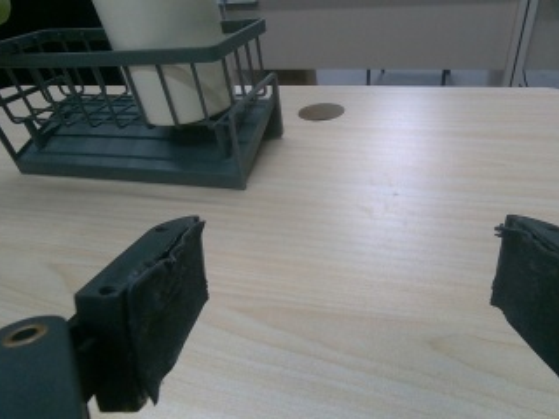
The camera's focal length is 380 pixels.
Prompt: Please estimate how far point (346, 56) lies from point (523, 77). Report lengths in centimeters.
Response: Just about 68.3 cm.

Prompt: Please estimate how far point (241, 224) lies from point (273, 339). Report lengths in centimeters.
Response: Just about 9.6 cm.

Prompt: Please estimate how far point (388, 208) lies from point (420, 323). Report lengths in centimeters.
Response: Just about 9.4 cm.

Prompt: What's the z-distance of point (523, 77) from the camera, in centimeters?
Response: The depth is 132.9 cm.

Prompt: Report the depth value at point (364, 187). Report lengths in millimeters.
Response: 276 mm or so.

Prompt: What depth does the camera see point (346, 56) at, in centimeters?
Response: 156.1 cm or so.

